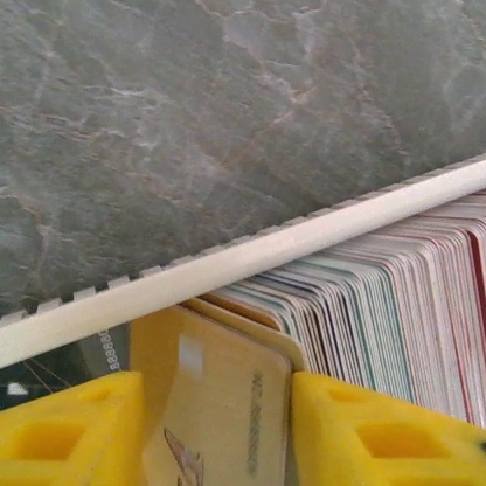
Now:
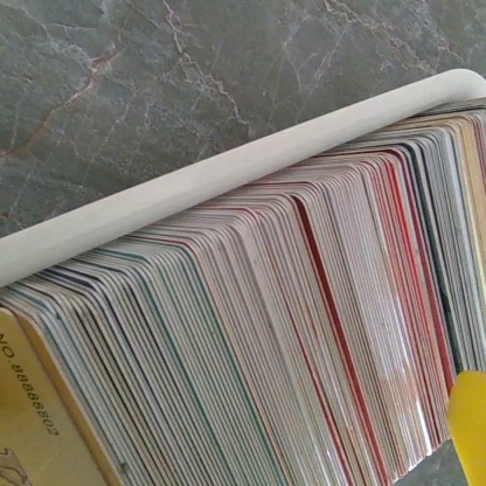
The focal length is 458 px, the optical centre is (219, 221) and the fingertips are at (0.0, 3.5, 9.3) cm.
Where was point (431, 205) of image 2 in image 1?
out of view
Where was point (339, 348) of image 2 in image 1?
out of view
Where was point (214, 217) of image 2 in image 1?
[399, 243]
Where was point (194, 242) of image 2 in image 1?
[391, 263]
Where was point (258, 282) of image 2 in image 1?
[435, 302]
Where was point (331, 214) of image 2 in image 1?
out of view
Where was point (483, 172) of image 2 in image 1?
out of view
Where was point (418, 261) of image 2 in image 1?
out of view
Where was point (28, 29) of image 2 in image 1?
[249, 64]
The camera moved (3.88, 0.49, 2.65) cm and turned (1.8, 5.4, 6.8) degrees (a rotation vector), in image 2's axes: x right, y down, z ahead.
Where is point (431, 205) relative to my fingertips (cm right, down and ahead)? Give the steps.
Same point in image 1: out of view, so can't triangulate
Estimated depth ≈ 10.6 cm
Right of the camera = (x - centre x) · depth / focal length = (431 - 219) · 10.6 / 458 = 4.9 cm
Down from the camera = (y - centre y) · depth / focal length = (205 - 221) · 10.6 / 458 = -0.4 cm
Offset = (right, down, depth) - fingertips = (4.9, -0.4, 10.6) - (0.0, 3.5, 9.3) = (4.9, -3.9, 1.3) cm
Between the fingers? no
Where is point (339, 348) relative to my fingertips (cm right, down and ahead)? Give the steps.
Same point in image 1: out of view, so can't triangulate
Estimated depth ≈ 10.0 cm
Right of the camera = (x - centre x) · depth / focal length = (339 - 219) · 10.0 / 458 = 2.6 cm
Down from the camera = (y - centre y) · depth / focal length = (348 - 221) · 10.0 / 458 = 2.8 cm
Offset = (right, down, depth) - fingertips = (2.6, 2.8, 10.0) - (0.0, 3.5, 9.3) = (2.6, -0.7, 0.7) cm
Between the fingers? maybe
